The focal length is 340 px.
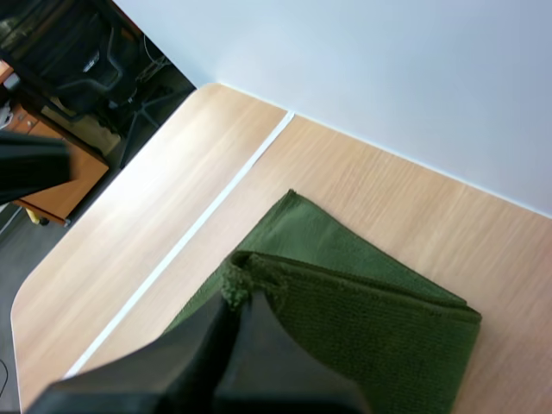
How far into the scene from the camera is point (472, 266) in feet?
0.72

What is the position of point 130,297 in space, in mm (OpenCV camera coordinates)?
(-166, 97, 371)

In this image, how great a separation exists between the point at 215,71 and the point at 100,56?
64.73 inches

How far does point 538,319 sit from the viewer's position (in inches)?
7.55

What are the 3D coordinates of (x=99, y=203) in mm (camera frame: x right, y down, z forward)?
(-274, -9, 505)

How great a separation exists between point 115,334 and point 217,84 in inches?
14.27

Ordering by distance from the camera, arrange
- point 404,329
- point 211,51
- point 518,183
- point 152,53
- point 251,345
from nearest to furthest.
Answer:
point 251,345
point 404,329
point 518,183
point 211,51
point 152,53

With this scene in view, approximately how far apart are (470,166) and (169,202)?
1.085ft

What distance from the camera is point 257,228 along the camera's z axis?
1.069ft

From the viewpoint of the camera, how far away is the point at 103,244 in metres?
0.45

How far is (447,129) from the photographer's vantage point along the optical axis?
0.683 feet

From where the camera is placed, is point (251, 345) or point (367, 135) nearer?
point (251, 345)

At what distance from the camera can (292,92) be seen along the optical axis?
1.102 ft

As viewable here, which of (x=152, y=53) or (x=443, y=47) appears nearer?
(x=443, y=47)

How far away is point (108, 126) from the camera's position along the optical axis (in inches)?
88.56

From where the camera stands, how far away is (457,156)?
0.742ft

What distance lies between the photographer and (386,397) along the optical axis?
0.17 meters

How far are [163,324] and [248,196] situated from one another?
154mm

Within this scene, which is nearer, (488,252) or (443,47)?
(443,47)

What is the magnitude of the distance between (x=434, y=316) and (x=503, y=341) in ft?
0.17

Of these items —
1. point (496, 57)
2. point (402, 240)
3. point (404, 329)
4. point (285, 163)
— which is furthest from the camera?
point (285, 163)

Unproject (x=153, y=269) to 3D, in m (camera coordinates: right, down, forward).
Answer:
(-0.141, 0.067, 0.374)

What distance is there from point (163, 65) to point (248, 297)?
2.67 meters
